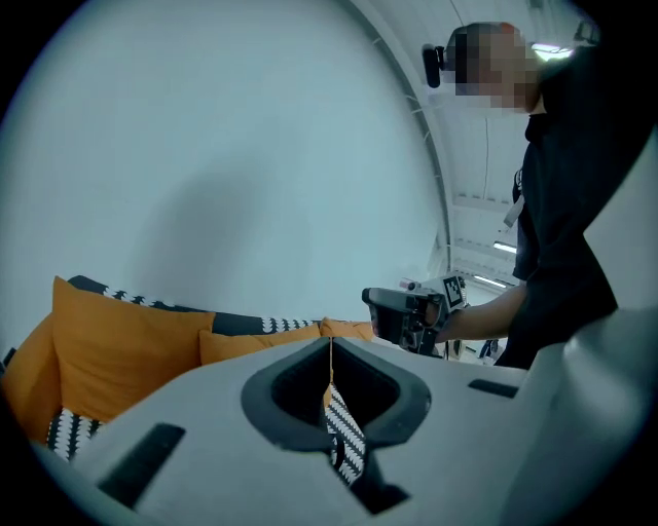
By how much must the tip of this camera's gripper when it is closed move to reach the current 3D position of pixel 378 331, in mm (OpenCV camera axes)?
(83, 75, 162)

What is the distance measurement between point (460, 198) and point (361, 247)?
244.1 cm

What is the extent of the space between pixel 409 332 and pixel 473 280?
7242mm

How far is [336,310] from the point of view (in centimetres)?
102.3

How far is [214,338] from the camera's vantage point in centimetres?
34.9

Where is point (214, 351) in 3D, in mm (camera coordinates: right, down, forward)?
(-312, 238, 326)

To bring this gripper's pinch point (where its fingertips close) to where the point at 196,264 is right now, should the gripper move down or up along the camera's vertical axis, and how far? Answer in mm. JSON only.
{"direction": "up", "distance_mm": 50}

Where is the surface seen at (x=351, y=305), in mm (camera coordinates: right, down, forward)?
(155, 316, 1136)

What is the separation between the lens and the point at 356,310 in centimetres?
120.4

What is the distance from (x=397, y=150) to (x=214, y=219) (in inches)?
55.87

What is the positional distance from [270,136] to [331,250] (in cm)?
61.7

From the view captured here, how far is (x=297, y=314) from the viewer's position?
0.791m

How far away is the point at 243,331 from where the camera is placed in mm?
527

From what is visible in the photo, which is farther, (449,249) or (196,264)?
(449,249)

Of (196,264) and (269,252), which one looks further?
(269,252)

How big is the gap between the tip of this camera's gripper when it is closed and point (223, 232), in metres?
0.556

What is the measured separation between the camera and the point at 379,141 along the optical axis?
3.018 feet

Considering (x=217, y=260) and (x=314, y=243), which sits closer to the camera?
(x=217, y=260)

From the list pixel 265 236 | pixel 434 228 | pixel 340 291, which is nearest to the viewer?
pixel 265 236

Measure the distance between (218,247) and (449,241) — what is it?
483.2 cm

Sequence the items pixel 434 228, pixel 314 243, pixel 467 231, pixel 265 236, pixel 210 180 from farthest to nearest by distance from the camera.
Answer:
pixel 467 231 → pixel 434 228 → pixel 314 243 → pixel 265 236 → pixel 210 180

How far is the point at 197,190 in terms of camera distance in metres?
0.382

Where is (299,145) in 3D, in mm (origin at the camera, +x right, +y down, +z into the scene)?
(-135, -522, 578)

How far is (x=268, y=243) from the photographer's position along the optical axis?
1.998ft

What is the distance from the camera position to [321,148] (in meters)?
0.651

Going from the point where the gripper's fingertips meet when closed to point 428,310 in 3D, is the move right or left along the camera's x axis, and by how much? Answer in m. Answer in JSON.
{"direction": "right", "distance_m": 0.160}

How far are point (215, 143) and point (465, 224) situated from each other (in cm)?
411.3
